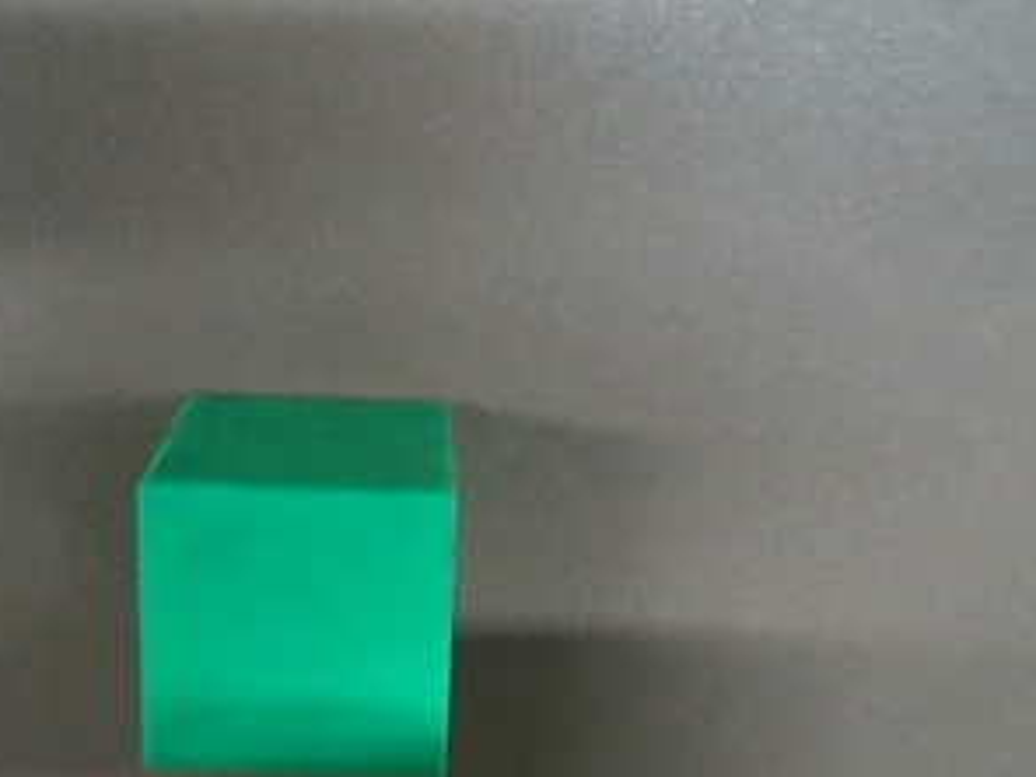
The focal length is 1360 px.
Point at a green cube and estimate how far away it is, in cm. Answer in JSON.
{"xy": [292, 516], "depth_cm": 14.4}
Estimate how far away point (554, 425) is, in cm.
17.4
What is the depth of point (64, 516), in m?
0.179
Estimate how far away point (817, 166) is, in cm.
16.5
